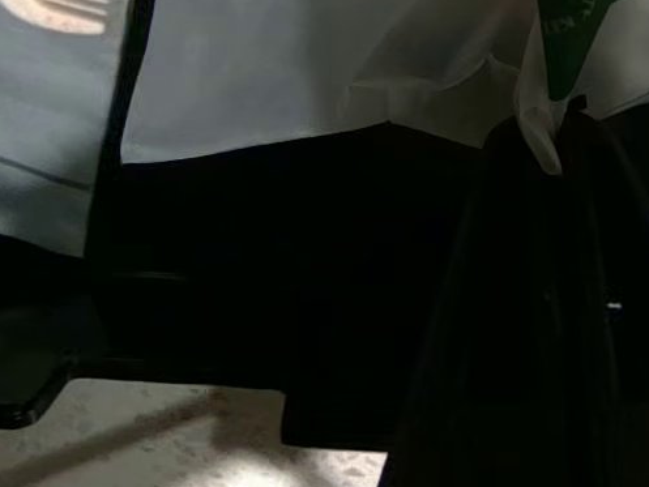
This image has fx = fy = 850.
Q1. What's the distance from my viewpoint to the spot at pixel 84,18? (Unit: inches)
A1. approximately 6.2 inches

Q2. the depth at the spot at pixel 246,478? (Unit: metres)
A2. approximately 0.223 metres

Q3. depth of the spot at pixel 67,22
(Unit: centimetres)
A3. approximately 15.9 centimetres

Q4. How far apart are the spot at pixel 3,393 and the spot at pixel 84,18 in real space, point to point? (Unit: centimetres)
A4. approximately 6.7 centimetres

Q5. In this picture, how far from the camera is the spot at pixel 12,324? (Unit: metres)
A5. approximately 0.183 metres

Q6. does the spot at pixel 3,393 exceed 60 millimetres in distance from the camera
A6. yes

